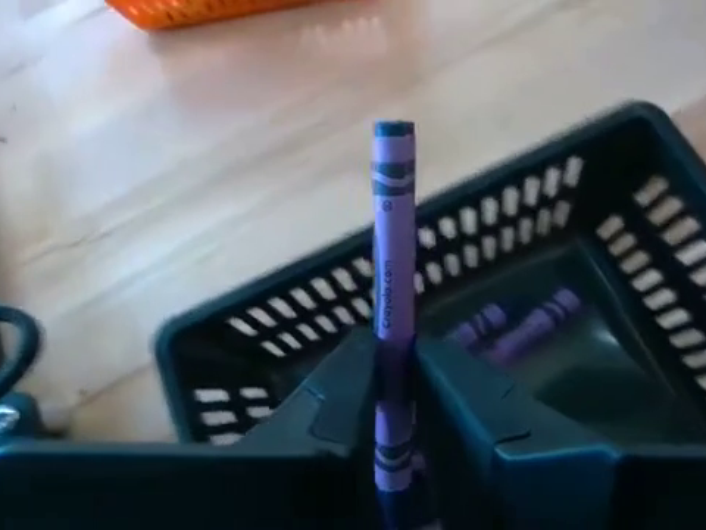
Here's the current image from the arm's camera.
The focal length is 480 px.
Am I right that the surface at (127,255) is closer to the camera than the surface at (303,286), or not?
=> no
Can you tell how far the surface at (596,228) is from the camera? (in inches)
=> 6.4 inches
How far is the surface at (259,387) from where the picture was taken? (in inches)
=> 6.5 inches
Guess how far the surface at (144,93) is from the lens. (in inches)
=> 9.1 inches
